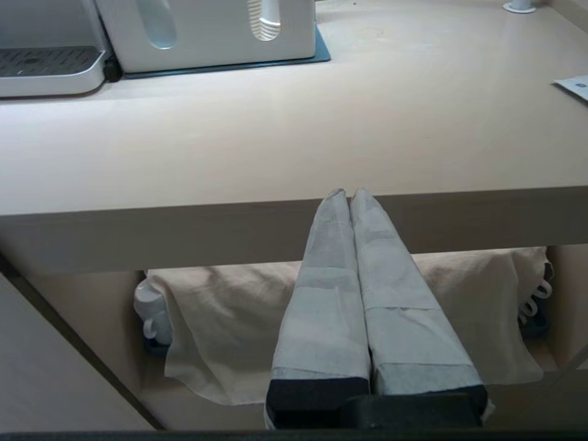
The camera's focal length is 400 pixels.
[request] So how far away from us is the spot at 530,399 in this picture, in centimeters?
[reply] 82.6 cm, roughly.
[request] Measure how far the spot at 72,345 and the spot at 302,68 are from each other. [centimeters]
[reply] Roughly 49.7 cm in a straight line.
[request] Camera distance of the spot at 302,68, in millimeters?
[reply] 567 mm from the camera.
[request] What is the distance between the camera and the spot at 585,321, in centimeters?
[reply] 65.3 cm.
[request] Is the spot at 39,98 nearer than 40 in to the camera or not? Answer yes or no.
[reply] Yes.
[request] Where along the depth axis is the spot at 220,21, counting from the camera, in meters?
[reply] It's 0.535 m away.
